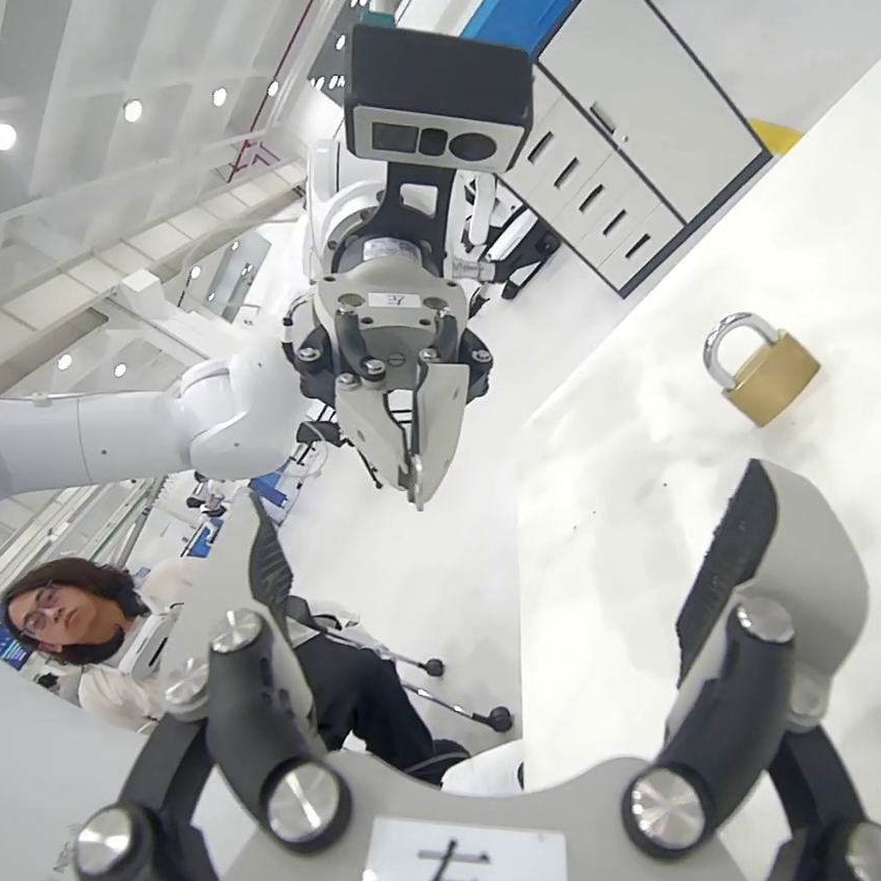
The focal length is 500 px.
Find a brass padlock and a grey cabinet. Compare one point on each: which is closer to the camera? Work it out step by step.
Brass padlock: pixel (763, 367), depth ≈ 25.1 cm
Grey cabinet: pixel (629, 157), depth ≈ 187.2 cm
Depths: 25.1 < 187.2
Answer: brass padlock
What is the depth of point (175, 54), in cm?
395.7
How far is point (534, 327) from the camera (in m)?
2.997
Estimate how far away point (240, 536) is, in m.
0.105
